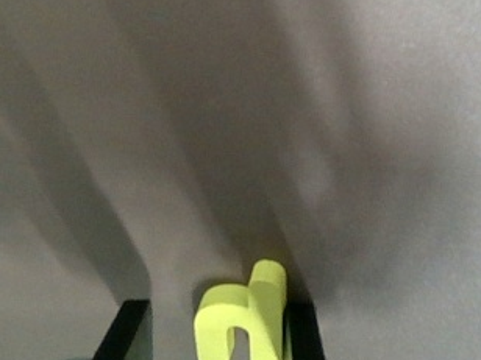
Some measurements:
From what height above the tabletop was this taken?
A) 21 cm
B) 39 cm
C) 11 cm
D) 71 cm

C

